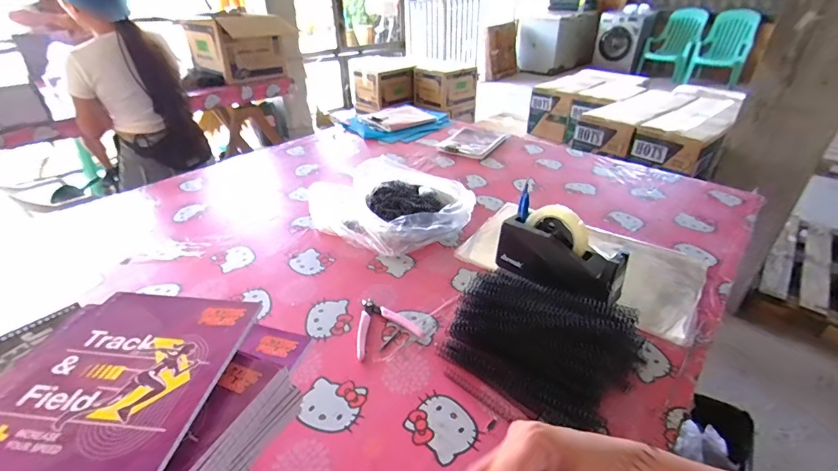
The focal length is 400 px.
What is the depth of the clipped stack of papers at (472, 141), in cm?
129.5
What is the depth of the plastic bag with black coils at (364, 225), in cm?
90.4
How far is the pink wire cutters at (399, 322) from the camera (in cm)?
62.2
